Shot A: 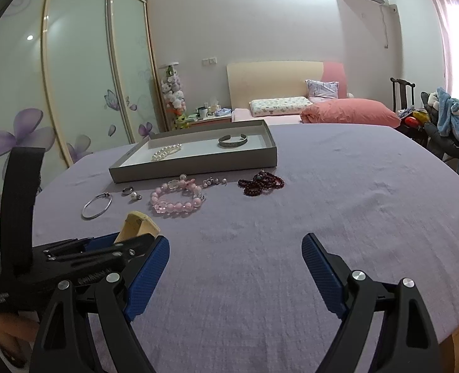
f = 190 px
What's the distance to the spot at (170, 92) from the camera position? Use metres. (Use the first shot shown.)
1.98

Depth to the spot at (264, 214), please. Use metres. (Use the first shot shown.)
0.22

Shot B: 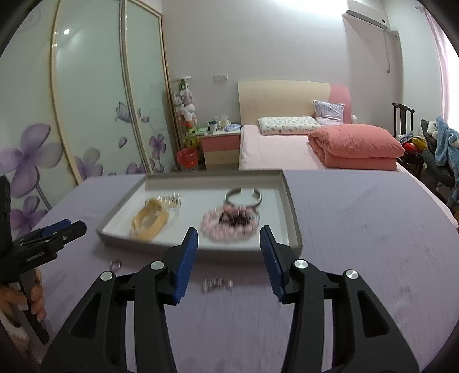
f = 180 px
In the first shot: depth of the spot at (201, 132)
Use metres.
0.49

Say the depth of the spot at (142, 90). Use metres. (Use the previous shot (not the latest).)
1.75

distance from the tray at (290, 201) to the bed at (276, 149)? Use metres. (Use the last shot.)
1.18

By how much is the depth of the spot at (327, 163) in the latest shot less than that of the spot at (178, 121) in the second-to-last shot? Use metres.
1.09

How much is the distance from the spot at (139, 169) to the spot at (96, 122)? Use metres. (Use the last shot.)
0.66

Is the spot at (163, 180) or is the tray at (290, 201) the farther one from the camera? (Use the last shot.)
spot at (163, 180)

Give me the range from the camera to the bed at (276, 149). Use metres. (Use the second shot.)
1.38

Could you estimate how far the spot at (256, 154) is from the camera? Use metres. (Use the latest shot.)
1.32

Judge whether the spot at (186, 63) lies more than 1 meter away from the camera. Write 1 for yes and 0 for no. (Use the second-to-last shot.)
1

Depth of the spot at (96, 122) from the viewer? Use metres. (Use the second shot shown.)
0.94

